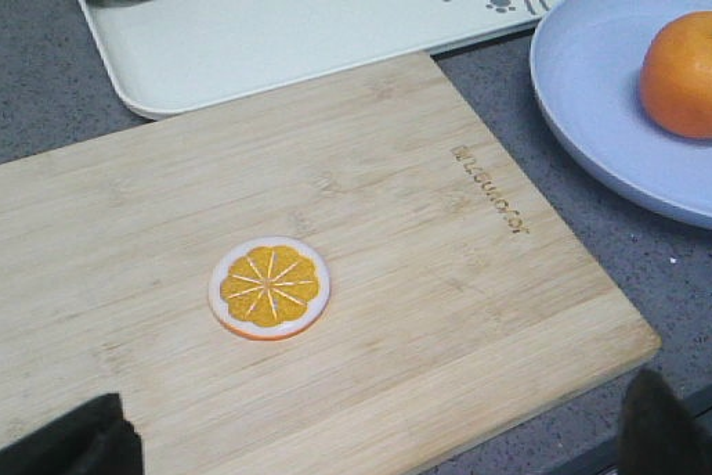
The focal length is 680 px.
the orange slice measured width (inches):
2.2
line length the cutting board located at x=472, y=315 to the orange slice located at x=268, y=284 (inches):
3.9
